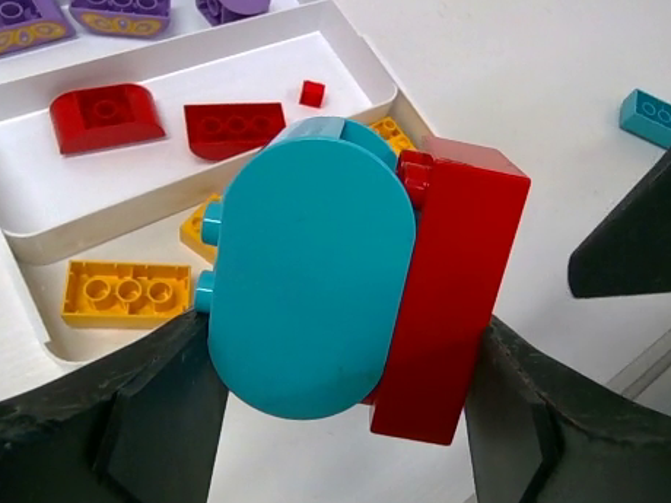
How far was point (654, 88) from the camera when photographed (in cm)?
53.1

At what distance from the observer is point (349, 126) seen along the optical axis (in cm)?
13.1

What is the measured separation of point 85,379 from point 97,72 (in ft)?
1.08

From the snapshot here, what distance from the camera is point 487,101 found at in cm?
47.0

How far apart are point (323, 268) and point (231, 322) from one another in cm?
2.3

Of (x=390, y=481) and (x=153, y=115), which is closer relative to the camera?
(x=390, y=481)

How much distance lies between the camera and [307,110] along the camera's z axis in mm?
418

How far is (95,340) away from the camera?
0.32 metres

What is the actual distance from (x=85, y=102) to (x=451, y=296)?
1.035 ft

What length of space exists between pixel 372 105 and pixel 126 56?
0.532 ft

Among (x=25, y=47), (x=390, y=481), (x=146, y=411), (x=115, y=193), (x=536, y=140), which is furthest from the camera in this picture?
(x=536, y=140)

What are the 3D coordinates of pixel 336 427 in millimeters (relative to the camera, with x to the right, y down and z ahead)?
(1, 102, 333)

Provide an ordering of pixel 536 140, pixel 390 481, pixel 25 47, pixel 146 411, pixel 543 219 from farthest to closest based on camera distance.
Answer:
pixel 536 140 > pixel 543 219 > pixel 25 47 > pixel 390 481 > pixel 146 411

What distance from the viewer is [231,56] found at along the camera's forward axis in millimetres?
423

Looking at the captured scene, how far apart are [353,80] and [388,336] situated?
353 millimetres

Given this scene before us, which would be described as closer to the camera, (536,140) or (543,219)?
(543,219)

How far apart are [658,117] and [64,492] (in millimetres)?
540

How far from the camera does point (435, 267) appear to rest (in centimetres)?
11.3

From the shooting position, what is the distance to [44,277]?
12.77 inches

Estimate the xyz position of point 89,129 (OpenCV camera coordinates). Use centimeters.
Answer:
(-14.6, -7.3, 34.8)

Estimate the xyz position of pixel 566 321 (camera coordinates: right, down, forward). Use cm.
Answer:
(16.5, 5.0, 39.9)

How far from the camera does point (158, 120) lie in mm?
372

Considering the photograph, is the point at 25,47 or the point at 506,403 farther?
the point at 25,47
